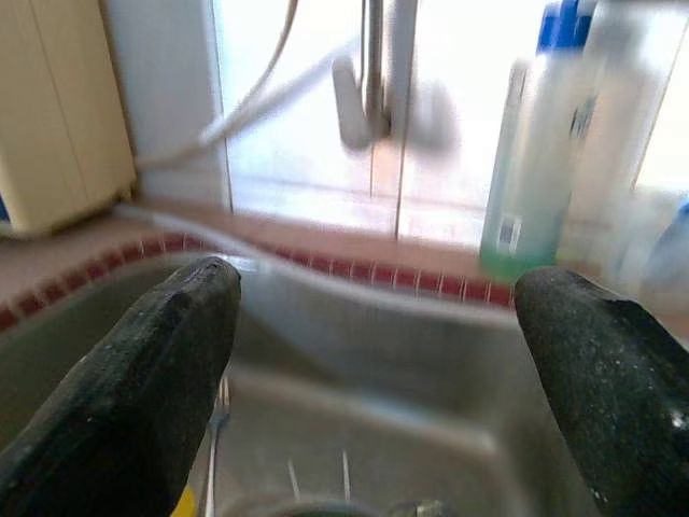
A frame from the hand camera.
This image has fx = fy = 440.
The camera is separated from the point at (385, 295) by 36.5 cm.
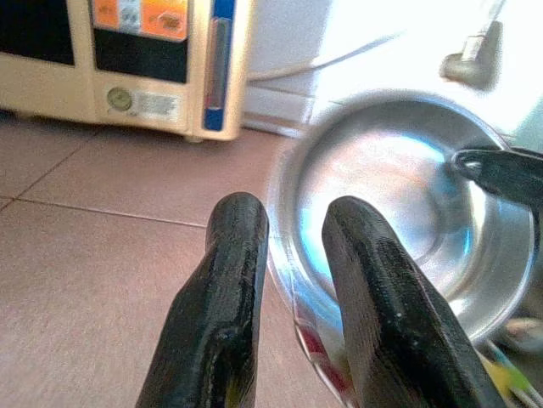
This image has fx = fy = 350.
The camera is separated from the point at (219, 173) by 31.0 cm.
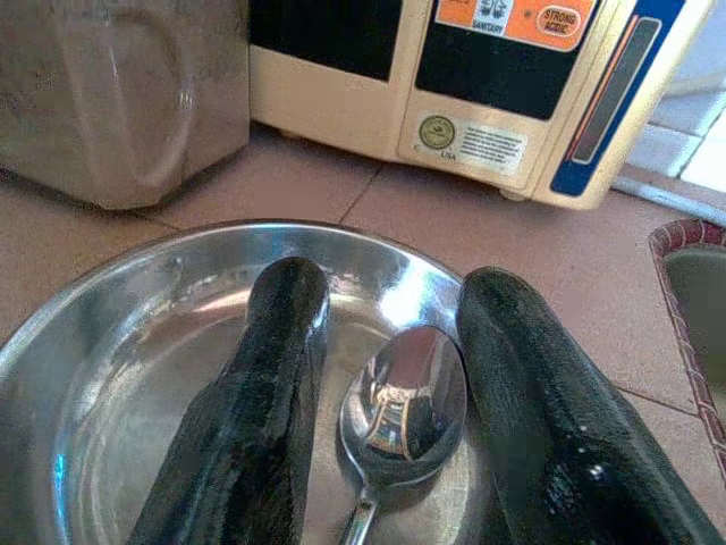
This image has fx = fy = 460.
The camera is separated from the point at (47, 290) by 18.2 cm.
